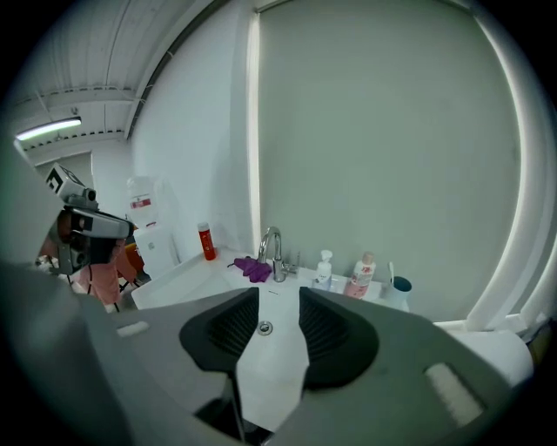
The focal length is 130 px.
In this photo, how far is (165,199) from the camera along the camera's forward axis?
1.028m

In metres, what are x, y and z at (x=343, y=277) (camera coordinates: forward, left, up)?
(0.514, -0.281, -0.235)

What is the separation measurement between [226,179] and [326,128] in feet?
1.643

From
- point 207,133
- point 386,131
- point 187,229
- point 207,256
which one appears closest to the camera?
point 386,131

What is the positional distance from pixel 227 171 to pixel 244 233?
333mm

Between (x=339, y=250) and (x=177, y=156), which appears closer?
(x=339, y=250)

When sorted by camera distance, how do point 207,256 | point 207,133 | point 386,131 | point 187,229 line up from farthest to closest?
point 187,229, point 207,256, point 207,133, point 386,131

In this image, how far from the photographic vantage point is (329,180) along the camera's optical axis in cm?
53.6

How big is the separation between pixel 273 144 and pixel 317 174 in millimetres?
270

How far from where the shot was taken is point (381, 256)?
0.510 metres

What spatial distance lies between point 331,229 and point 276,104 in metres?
0.681

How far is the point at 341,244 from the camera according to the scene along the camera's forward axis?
58.9 cm

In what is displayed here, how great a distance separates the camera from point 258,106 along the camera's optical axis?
56.4cm

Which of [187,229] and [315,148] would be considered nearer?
[315,148]

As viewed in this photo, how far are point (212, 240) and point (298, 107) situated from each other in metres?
0.878

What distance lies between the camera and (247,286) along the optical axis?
528 mm

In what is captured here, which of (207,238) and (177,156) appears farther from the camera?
(177,156)

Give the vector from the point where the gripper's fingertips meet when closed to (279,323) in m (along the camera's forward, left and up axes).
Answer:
(0.280, -0.011, -0.291)

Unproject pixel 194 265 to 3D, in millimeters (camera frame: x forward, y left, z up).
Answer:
(638, 465, -232)

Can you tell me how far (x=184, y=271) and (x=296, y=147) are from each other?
0.832m

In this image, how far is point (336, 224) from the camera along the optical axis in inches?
22.68

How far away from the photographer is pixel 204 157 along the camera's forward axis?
60.9cm

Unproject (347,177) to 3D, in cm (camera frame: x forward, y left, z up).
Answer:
(49.7, -28.9, 19.3)

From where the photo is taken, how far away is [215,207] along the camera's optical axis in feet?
2.221

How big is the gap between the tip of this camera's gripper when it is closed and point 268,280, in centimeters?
48.3

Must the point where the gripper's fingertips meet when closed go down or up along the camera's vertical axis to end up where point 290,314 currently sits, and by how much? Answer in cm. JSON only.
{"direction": "down", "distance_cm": 27.4}

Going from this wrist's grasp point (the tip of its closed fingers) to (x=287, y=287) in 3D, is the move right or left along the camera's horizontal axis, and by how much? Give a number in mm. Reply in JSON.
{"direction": "right", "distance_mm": 44}
